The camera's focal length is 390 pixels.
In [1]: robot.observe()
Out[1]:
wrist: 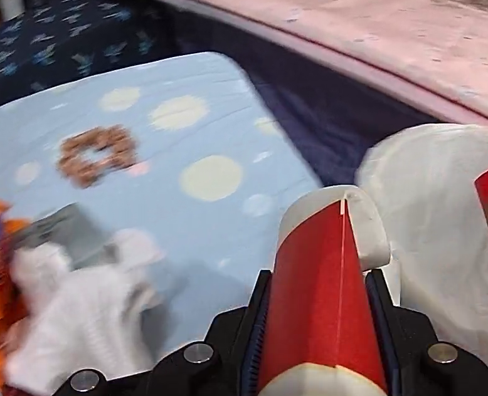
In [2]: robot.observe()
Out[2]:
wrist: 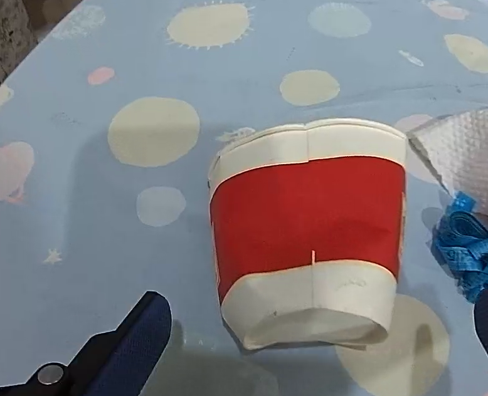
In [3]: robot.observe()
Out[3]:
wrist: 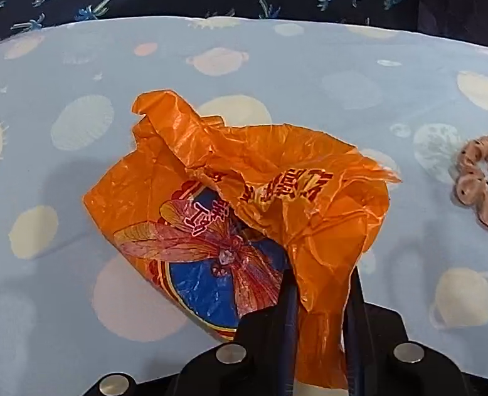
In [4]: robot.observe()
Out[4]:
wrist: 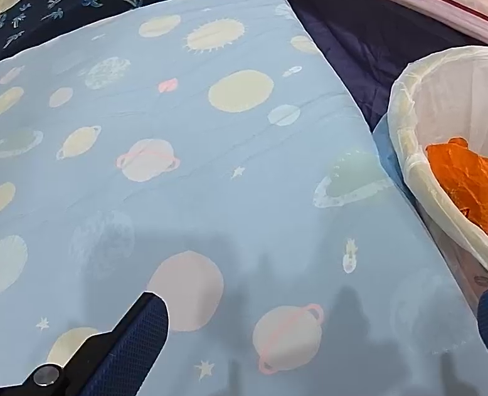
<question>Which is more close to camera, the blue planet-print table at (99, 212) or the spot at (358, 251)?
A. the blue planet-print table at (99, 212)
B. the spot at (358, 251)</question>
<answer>B</answer>
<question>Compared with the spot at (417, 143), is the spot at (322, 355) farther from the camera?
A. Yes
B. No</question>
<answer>B</answer>
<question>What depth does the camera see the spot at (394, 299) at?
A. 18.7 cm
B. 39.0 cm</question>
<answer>A</answer>
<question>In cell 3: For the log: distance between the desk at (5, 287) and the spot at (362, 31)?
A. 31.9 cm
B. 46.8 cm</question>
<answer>A</answer>
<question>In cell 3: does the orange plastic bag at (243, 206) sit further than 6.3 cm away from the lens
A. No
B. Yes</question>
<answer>B</answer>
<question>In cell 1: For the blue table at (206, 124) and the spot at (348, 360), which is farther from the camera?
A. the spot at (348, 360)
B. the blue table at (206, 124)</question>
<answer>B</answer>
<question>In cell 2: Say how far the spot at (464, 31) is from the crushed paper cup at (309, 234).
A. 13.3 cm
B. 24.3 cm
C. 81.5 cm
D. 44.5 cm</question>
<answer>B</answer>
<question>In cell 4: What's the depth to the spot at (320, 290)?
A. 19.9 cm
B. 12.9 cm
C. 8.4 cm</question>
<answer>A</answer>
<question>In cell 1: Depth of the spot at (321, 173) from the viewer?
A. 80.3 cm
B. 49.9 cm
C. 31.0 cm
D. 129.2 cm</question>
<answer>A</answer>
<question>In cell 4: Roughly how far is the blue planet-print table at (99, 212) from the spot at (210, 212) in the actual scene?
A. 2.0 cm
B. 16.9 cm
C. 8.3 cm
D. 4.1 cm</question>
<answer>C</answer>
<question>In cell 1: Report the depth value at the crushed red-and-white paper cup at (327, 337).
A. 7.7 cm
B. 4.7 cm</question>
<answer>A</answer>
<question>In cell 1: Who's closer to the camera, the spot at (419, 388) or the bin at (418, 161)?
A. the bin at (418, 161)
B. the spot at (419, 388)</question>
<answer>B</answer>
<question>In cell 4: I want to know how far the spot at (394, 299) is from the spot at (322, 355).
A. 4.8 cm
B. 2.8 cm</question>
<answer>A</answer>
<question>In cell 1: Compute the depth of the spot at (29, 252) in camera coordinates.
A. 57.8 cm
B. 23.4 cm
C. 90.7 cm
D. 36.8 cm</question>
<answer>B</answer>
